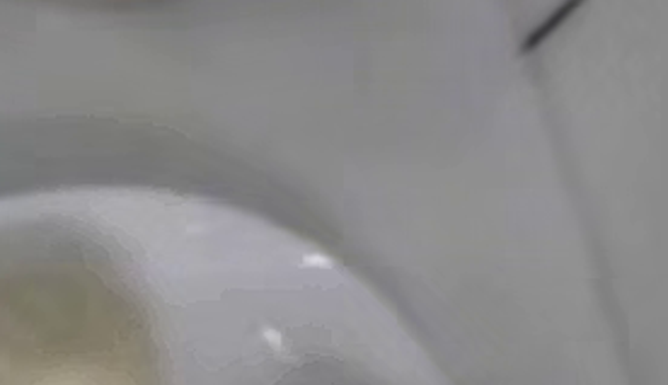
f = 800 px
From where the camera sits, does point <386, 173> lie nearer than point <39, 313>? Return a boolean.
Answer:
false
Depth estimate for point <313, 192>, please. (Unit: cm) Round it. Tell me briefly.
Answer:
Looks like 42 cm.
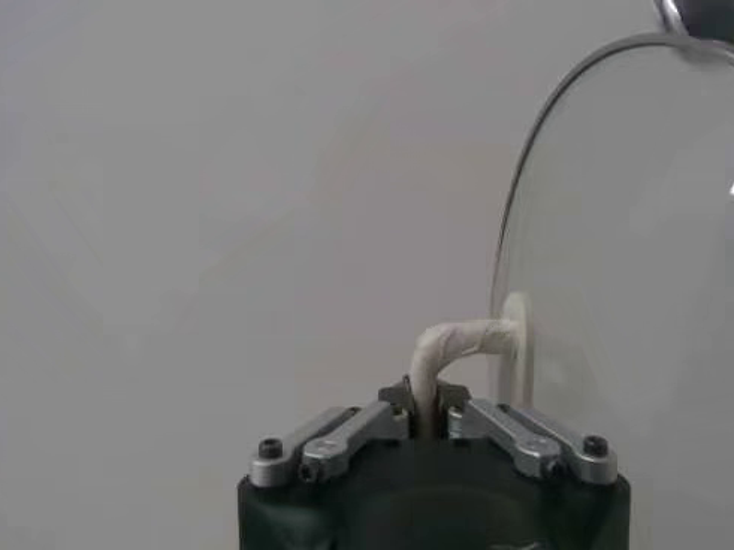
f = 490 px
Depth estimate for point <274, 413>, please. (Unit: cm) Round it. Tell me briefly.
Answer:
Looks like 59 cm.
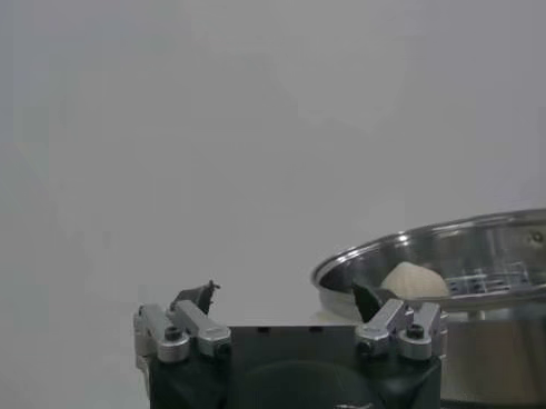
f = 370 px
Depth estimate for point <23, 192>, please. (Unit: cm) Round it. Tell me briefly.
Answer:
Looks like 56 cm.
